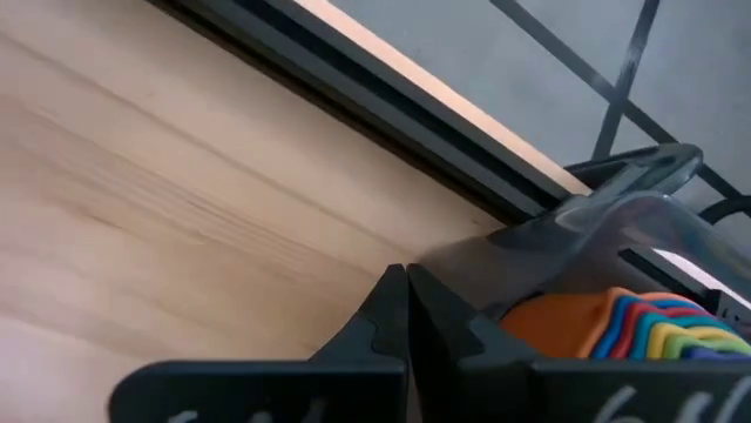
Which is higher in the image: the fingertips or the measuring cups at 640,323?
The fingertips are higher in the image.
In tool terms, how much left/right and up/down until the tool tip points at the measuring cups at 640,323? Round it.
You'd go 8 cm to the right and 3 cm down.
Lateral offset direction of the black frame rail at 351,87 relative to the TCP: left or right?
Pretty sure it's left.
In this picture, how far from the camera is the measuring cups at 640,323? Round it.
Estimated at 13 cm.
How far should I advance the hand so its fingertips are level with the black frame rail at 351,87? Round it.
Something like 5 cm.
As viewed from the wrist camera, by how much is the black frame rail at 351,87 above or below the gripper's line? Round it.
That's 5 cm up, gripper frame.
